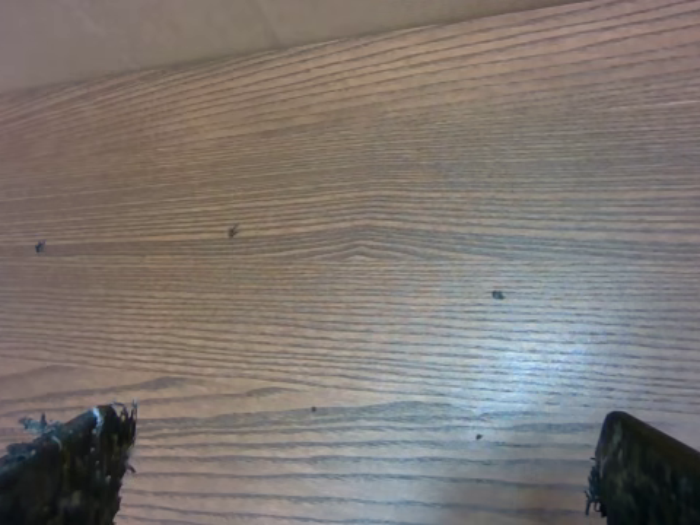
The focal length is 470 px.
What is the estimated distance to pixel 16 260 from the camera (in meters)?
0.397

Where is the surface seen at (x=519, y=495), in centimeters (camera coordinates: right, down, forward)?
(8.1, 11.1, 22.1)

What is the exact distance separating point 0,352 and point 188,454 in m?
0.194

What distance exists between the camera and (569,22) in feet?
0.971

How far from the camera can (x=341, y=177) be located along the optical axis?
31.6 centimetres

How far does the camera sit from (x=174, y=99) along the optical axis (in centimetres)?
39.8

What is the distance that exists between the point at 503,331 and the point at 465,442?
0.060 meters

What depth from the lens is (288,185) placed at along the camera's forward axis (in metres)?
0.328

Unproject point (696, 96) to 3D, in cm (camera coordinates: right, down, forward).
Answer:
(19.3, -9.2, 25.3)

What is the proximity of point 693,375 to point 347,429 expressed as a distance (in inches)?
6.79

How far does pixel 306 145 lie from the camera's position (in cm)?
33.5

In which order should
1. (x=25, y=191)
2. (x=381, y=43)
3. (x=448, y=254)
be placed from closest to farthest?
(x=448, y=254) → (x=381, y=43) → (x=25, y=191)

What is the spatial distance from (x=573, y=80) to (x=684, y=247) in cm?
12.0

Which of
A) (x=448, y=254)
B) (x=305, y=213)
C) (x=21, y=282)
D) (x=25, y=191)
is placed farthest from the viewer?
(x=25, y=191)

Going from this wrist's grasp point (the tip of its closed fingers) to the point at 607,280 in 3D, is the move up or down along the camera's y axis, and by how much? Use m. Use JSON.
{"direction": "up", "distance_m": 0.025}

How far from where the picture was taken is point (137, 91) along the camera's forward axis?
418 mm

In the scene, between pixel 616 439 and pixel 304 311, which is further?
pixel 304 311

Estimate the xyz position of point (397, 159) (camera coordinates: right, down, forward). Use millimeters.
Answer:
(31, -67, 306)

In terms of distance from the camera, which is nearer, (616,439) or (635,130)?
(616,439)

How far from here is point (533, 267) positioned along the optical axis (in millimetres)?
254

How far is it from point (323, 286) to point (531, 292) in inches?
4.81

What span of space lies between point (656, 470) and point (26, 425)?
0.388 m

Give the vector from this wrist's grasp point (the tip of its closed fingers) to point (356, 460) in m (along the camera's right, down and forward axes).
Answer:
(0.000, 0.071, 0.158)

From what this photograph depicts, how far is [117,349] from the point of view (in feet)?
1.088

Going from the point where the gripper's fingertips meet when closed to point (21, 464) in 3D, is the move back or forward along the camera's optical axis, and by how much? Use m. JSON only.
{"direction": "back", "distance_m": 0.024}

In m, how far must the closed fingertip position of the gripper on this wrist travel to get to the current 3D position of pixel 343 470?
0.176

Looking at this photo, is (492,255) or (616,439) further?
(492,255)
